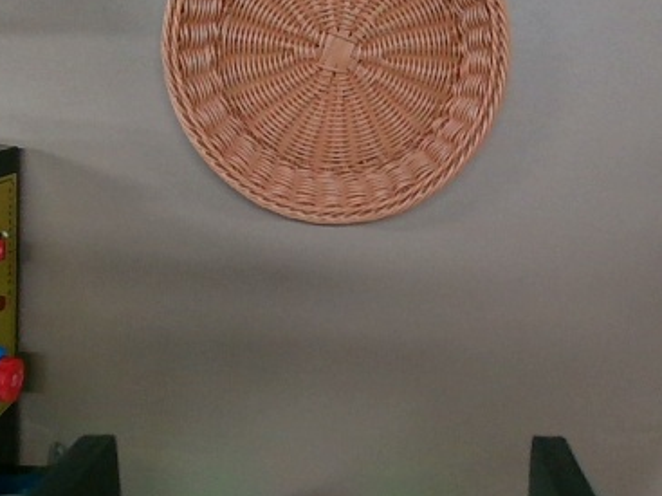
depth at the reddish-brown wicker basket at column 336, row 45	62.5 centimetres.
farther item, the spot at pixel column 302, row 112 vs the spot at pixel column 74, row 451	The spot at pixel column 302, row 112.
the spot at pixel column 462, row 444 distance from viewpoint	73.9 centimetres.
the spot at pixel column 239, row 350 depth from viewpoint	71.8 centimetres.
